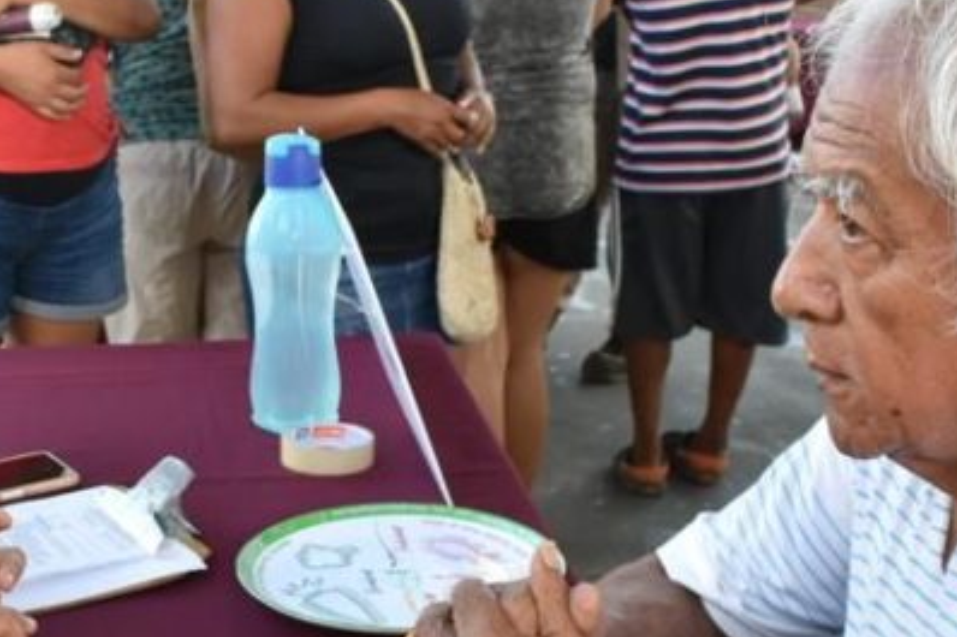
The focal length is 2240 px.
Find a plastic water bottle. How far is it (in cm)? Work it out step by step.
Location: (294, 289)
Edge pixels: (292, 133), (294, 429)
Span in pixels = sqrt((294 - 292)**2 + (429 - 133)**2) = 296 px
Physical span ~ 27.7 cm
Distance from the camera = focal length * physical span / span in pixels = 2240 * 27.7 / 296 = 209.6 cm
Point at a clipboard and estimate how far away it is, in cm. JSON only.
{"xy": [56, 556], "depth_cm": 170.5}
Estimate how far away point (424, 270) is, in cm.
272.1
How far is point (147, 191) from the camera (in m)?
3.26
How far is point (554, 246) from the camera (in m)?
3.13
